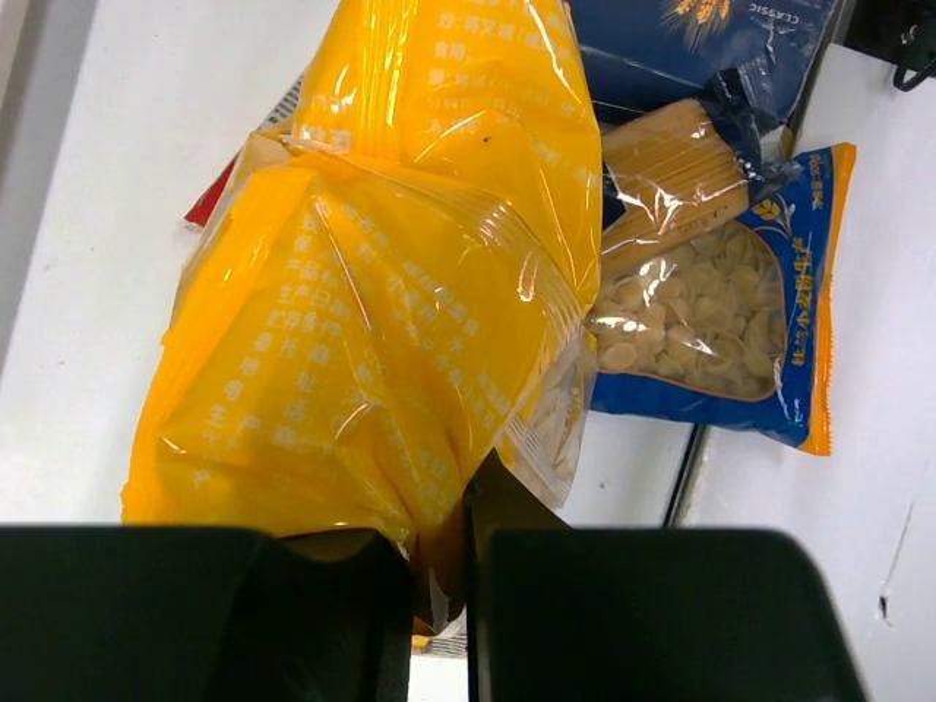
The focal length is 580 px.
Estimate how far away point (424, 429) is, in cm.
9.2
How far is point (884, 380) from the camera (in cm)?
38.9
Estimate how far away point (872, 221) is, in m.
0.390
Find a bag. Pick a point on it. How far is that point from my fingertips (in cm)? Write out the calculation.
Where the fingertips would meet: pixel (444, 420), depth ≈ 14.9 cm
Bag: pixel (712, 335), depth ≈ 34.1 cm
Ahead = object depth − fingertip depth = 34.1 − 14.9 = 19.2 cm
Right of the fingertips ≈ 15.2 cm
Down from the fingertips ≈ -2.9 cm
Distance = √(ahead² + right² + down²) = √(19.2² + 15.2² + (-2.9)²) = 24.7 cm
